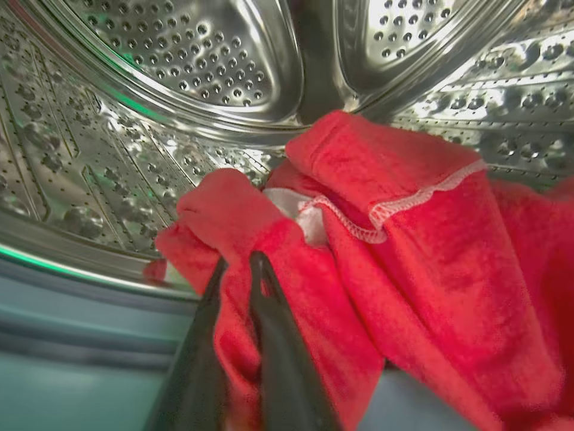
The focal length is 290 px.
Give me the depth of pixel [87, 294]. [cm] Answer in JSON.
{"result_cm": 11.0}
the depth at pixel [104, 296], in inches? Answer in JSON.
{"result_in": 4.4}
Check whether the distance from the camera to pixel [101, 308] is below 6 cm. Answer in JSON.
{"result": false}
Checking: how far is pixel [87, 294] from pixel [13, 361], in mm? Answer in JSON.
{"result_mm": 32}
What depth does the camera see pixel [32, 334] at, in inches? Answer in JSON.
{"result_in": 3.7}
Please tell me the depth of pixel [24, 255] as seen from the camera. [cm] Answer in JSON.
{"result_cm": 10.1}
